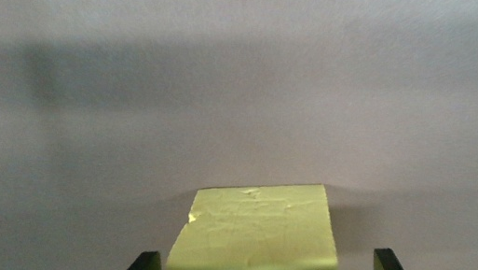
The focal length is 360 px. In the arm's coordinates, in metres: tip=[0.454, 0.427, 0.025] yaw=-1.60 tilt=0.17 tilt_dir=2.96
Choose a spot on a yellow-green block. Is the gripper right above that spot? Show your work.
Yellow-green block: pixel (255, 266)
Where the gripper would land: (269, 254)
Gap right in the picture ≈ -0.001 m
Gap up in the picture ≈ 0.022 m (measured parallel to the ground, though from here the point appears below the landing spot)
Picture right, in the arm's axes = (cos(yaw), sin(yaw)) = (cos(-1.60), sin(-1.60)) = (-0.029, -1.000)
Picture up, in the arm's axes = (-sin(yaw), cos(yaw)) = (1.000, -0.029)
Move = gap right * picture right + gap up * picture up = -0.001 * (-0.029, -1.000) + 0.022 * (1.000, -0.029) = (0.022, 0.000) m
New position = tip + move = (0.454, 0.427) + (0.022, 0.000) = (0.476, 0.427) m
Length of the move = sqrt(0.022^2 + 0.000^2) = 0.022 m
Lined up (within 0.02 m)? 0.022 >= 0.02, so no
